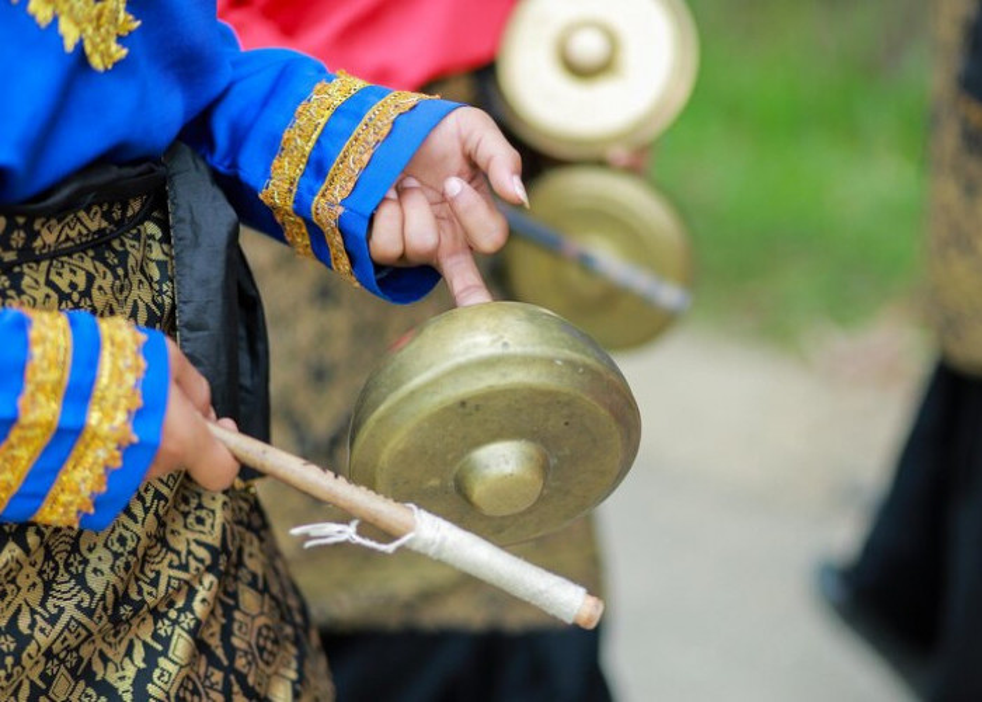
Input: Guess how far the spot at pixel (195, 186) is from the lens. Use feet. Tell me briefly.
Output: Roughly 4.1 feet.
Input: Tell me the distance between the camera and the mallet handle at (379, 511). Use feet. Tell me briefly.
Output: That's 3.8 feet.
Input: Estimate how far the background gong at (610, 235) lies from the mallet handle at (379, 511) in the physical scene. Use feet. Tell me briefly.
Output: My estimate is 2.8 feet.
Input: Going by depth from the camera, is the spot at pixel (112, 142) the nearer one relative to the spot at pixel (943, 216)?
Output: Yes
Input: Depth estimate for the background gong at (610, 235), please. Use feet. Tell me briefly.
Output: 6.4 feet from the camera.
